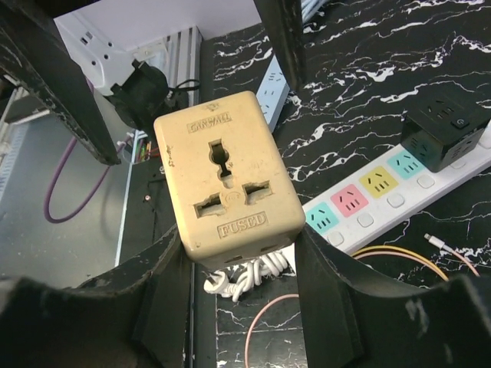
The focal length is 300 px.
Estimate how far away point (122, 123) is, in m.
0.629
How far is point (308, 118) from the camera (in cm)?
48.0
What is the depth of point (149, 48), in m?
0.719
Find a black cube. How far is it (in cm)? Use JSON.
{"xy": [449, 129], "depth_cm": 30.5}
